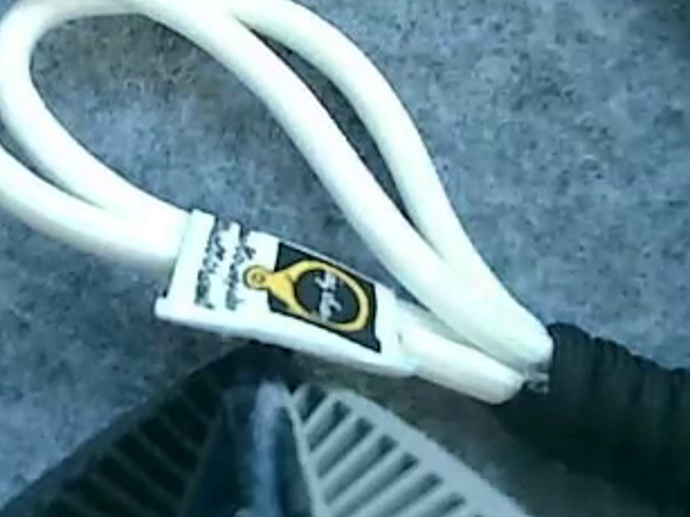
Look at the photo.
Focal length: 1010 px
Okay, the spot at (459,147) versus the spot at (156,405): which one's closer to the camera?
Should be the spot at (156,405).
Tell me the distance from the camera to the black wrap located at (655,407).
I'd say 143 millimetres.
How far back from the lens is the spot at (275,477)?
Roughly 125 millimetres from the viewpoint.
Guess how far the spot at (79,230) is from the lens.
Its depth is about 135 millimetres.
